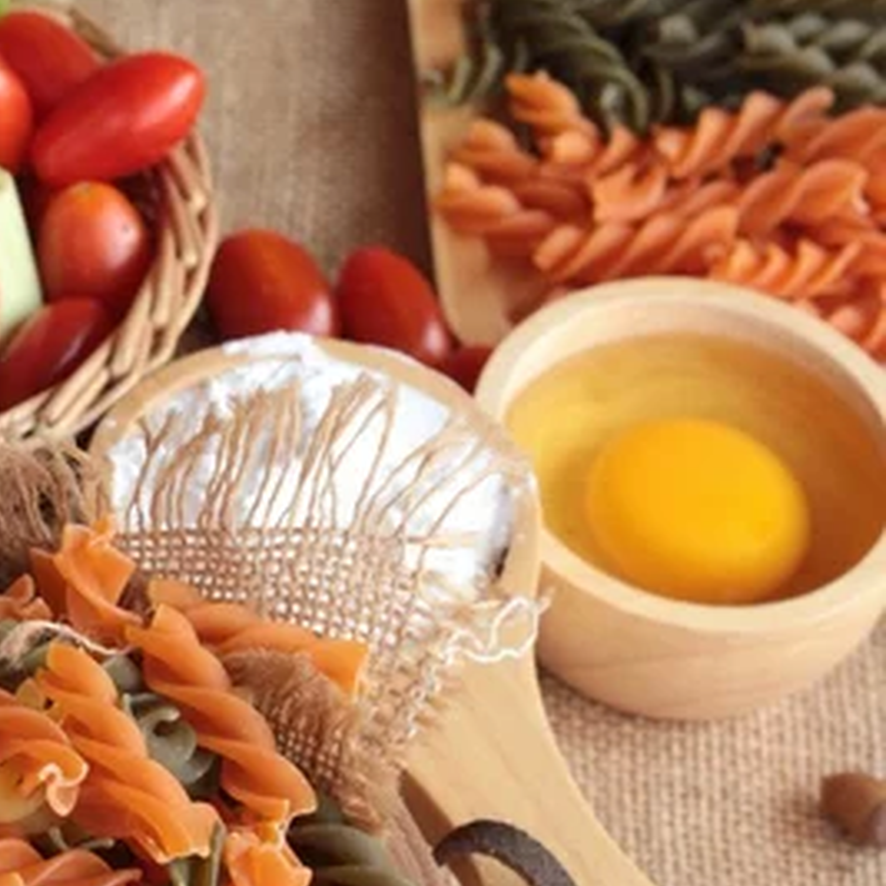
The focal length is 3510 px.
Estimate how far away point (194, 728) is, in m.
0.500
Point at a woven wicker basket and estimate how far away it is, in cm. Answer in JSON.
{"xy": [157, 290], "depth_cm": 65.0}
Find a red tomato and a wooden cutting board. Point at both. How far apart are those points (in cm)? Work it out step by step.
Red tomato: pixel (117, 121), depth ≈ 66.6 cm
Wooden cutting board: pixel (439, 48), depth ≈ 74.8 cm
Difference across the image ≈ 7.0 cm
Depth difference = 74.8 - 66.6 = 8.2 cm
Total distance = sqrt(difference across the image^2 + depth difference^2) = sqrt(7.0^2 + 8.2^2) = 10.8 cm
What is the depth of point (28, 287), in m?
0.667
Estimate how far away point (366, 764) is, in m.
0.507
